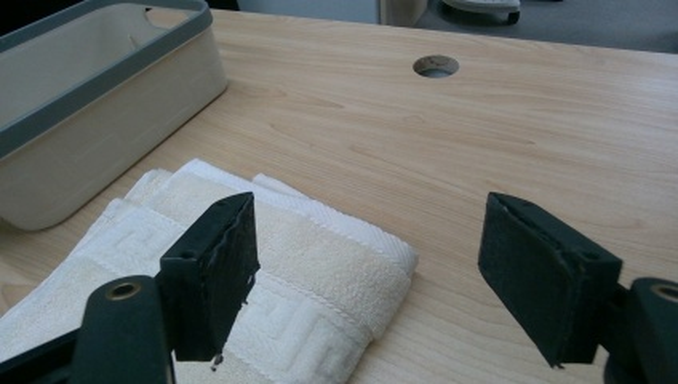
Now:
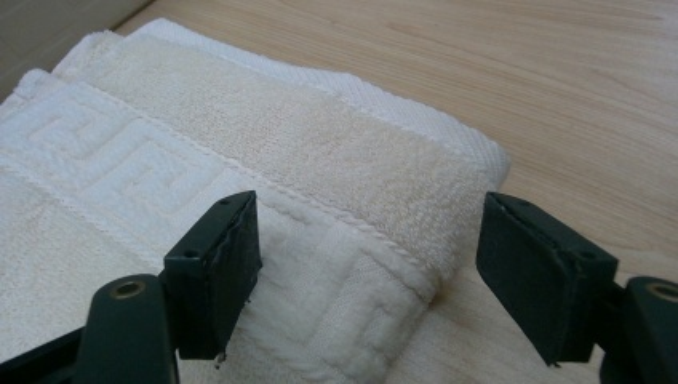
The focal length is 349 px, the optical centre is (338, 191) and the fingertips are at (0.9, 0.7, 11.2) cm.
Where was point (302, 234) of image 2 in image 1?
[285, 305]
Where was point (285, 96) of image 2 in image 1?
[276, 218]
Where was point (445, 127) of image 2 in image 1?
[373, 235]
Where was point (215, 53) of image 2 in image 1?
[232, 186]
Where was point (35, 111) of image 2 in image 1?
[119, 227]
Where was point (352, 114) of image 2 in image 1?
[317, 229]
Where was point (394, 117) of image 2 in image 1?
[342, 230]
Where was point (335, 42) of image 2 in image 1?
[312, 161]
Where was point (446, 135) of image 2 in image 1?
[374, 240]
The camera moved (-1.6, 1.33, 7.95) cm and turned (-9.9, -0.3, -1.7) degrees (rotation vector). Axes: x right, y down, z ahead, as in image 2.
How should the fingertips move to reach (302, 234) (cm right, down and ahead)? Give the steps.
Match in image 1: (285, 305)
Lens distortion: small
With the camera's turn undone = (285, 305) rotated by (9.9, 0.3, 1.7) degrees = (287, 240)
Parallax in x = 287 - 302 = -15 px
Pixels from centre = 287 - 338 = -51 px
Depth = (focal length · move right - pixels from centre · move ahead) / parallax = (349 · (-1.6) - (-51) · 7.95) / (-15) = (-558.4 - (-405.45)) / (-15) = -152.95 / (-15) = 10.2 cm
Right of the camera = (x - centre x) · depth / focal length = (302 - 338) · 10.2 / 349 = -1.1 cm
Down from the camera = (y - centre y) · depth / focal length = (234 - 191) · 10.2 / 349 = 1.3 cm
From the fingertips = (right, down, depth) - fingertips = (-1.1, 1.3, 10.2) - (0.9, 0.7, 11.2) = (-2.0, 0.6, -1.0) cm
Would closing now pinch that exact spot? yes
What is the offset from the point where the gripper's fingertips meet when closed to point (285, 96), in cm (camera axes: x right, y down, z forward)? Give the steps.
Match in image 1: (276, 218)
Lens distortion: small
With the camera's turn undone = (276, 218) rotated by (9.9, 0.3, 1.7) degrees = (278, 156)
Parallax in y = 156 - 96 = 60 px
Pixels from centre = 156 - 191 = -35 px
Depth = (focal length · move down - pixels from centre · move ahead) / parallax = (349 · 1.33 - (-35) · 7.95) / 60 = (464.17 - (-278.25)) / 60 = 742.42 / 60 = 12.4 cm
Right of the camera = (x - centre x) · depth / focal length = (285 - 338) · 12.4 / 349 = -1.9 cm
Down from the camera = (y - centre y) · depth / focal length = (96 - 191) · 12.4 / 349 = -3.4 cm
From the fingertips = (right, down, depth) - fingertips = (-1.9, -3.4, 12.4) - (0.9, 0.7, 11.2) = (-2.8, -4.1, 1.2) cm
Would closing now pinch that exact spot? no
